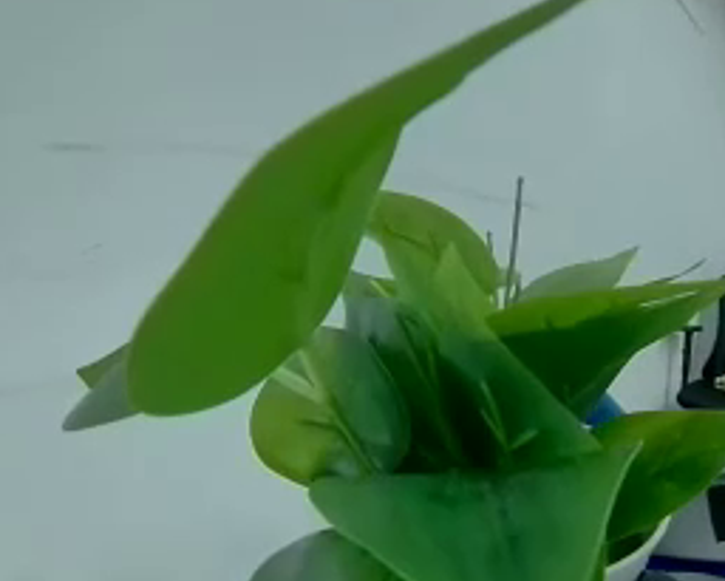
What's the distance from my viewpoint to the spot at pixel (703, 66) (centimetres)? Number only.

140.0

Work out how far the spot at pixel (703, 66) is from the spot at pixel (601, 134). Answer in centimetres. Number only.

97.5

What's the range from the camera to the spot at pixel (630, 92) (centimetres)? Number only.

112.6

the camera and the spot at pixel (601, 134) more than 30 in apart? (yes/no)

yes

